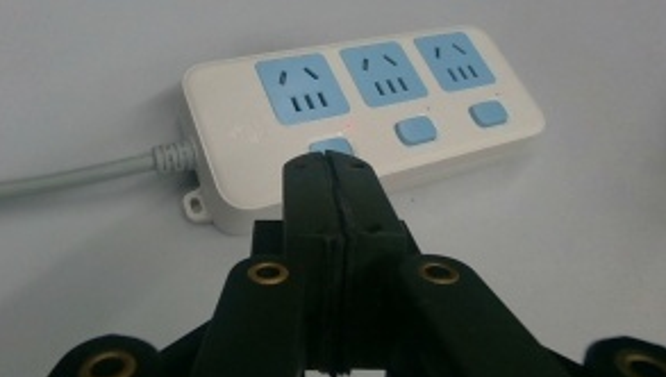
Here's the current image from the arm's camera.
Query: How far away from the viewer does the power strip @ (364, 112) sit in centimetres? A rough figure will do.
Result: Roughly 22 centimeters from the viewpoint.
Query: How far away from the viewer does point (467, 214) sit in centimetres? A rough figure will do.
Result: Roughly 25 centimeters from the viewpoint.
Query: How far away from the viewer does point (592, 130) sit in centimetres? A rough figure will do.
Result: Roughly 30 centimeters from the viewpoint.
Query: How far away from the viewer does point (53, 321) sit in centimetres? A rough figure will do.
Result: Roughly 17 centimeters from the viewpoint.
